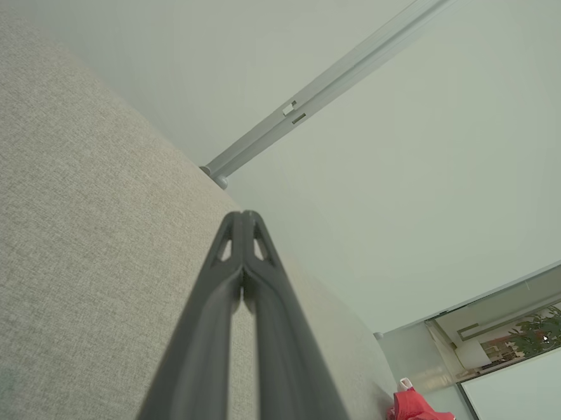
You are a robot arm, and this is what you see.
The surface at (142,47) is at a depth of 0.571 m.
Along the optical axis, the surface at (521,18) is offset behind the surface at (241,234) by 0.544 m.
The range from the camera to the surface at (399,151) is 0.793 m.
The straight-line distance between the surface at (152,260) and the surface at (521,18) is 0.807 m.
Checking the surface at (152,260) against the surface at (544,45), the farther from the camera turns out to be the surface at (544,45).
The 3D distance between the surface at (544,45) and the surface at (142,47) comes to 0.811 m.
